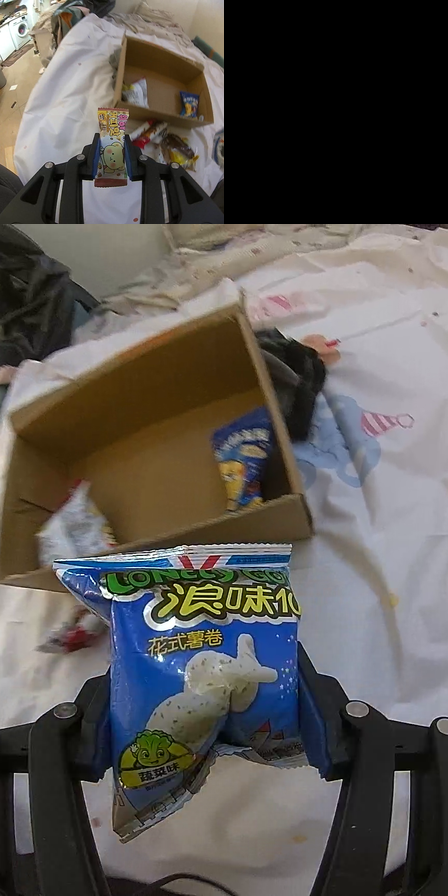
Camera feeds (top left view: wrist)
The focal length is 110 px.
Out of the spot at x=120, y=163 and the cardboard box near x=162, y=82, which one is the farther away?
cardboard box near x=162, y=82
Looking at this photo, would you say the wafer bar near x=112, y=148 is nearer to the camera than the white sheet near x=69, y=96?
Yes.
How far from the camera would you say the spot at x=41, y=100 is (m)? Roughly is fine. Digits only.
0.24
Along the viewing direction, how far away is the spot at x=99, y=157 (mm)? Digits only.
104
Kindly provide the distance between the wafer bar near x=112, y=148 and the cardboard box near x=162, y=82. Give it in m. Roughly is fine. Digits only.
0.29
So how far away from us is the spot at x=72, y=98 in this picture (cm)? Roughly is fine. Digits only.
26
